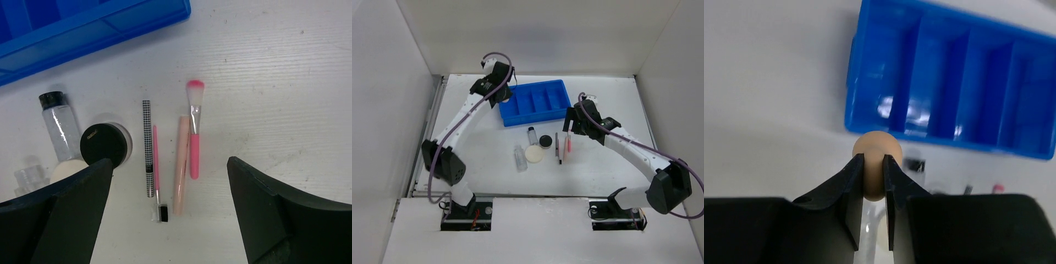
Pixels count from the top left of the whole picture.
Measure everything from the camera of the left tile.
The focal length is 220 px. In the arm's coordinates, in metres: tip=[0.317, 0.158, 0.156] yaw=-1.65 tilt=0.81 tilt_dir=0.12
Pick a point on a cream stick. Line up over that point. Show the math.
Cream stick: at (180, 165)
Spot straight below the gripper: (193, 141)
Offset right in the image ≈ -0.018 m
Offset up in the image ≈ -0.031 m
Image right, in the arm's axes = (cos(yaw), sin(yaw)) = (cos(-1.65), sin(-1.65)) = (-0.079, -0.997)
Image up, in the arm's axes = (-sin(yaw), cos(yaw)) = (0.997, -0.079)
Move = offset right * image right + offset up * image up = -0.018 * (-0.079, -0.997) + (-0.031) * (0.997, -0.079) = (-0.029, 0.020) m
Target = tip + move = (0.317, 0.158) + (-0.029, 0.020) = (0.288, 0.178) m
Distance to move = sqrt((-0.029)^2 + 0.020^2) = 0.035 m
Already lined up (within 0.02 m)? 0.035 >= 0.02, so no
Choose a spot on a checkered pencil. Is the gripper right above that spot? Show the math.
Checkered pencil: at (147, 148)
Spot straight below the gripper: (193, 141)
Offset right in the image ≈ -0.060 m
Offset up in the image ≈ -0.011 m
Image right, in the arm's axes = (cos(yaw), sin(yaw)) = (cos(-1.65), sin(-1.65)) = (-0.079, -0.997)
Image up, in the arm's axes = (-sin(yaw), cos(yaw)) = (0.997, -0.079)
Move = offset right * image right + offset up * image up = -0.060 * (-0.079, -0.997) + (-0.011) * (0.997, -0.079) = (-0.006, 0.061) m
Target = tip + move = (0.317, 0.158) + (-0.006, 0.061) = (0.311, 0.219) m
Distance to move = sqrt((-0.006)^2 + 0.061^2) = 0.061 m
Lined up (within 0.02 m)? 0.061 >= 0.02, so no
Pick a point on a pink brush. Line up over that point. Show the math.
Pink brush: at (194, 137)
Spot straight below the gripper: (193, 141)
Offset right in the image ≈ 0.001 m
Offset up in the image ≈ 0.004 m
Image right, in the arm's axes = (cos(yaw), sin(yaw)) = (cos(-1.65), sin(-1.65)) = (-0.079, -0.997)
Image up, in the arm's axes = (-sin(yaw), cos(yaw)) = (0.997, -0.079)
Move = offset right * image right + offset up * image up = 0.001 * (-0.079, -0.997) + 0.004 * (0.997, -0.079) = (0.004, -0.001) m
Target = tip + move = (0.317, 0.158) + (0.004, -0.001) = (0.321, 0.157) m
Distance to move = sqrt(0.004^2 + (-0.001)^2) = 0.004 m
Already lined up (within 0.02 m)? 0.004 < 0.02, so yes
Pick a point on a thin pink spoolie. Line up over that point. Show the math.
Thin pink spoolie: at (155, 170)
Spot straight below the gripper: (193, 141)
Offset right in the image ≈ -0.051 m
Offset up in the image ≈ -0.041 m
Image right, in the arm's axes = (cos(yaw), sin(yaw)) = (cos(-1.65), sin(-1.65)) = (-0.079, -0.997)
Image up, in the arm's axes = (-sin(yaw), cos(yaw)) = (0.997, -0.079)
Move = offset right * image right + offset up * image up = -0.051 * (-0.079, -0.997) + (-0.041) * (0.997, -0.079) = (-0.037, 0.054) m
Target = tip + move = (0.317, 0.158) + (-0.037, 0.054) = (0.280, 0.212) m
Distance to move = sqrt((-0.037)^2 + 0.054^2) = 0.065 m
Already lined up (within 0.02 m)? 0.065 >= 0.02, so no
